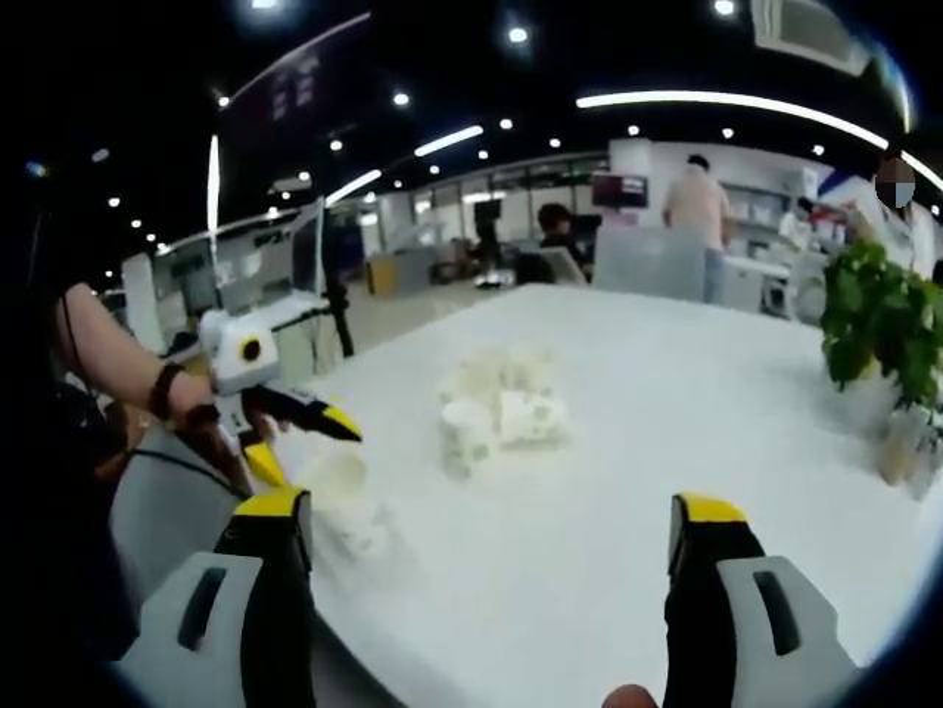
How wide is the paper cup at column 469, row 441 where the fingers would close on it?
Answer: It measures about 2.2 in.
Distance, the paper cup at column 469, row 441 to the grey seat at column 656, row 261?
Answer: About 41.2 in, straight-line.
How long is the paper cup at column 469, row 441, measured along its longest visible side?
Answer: 3.3 in, roughly.
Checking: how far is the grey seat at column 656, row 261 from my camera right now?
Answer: Estimated at 39.4 in.
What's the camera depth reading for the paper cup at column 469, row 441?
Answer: Maybe 12.0 in.
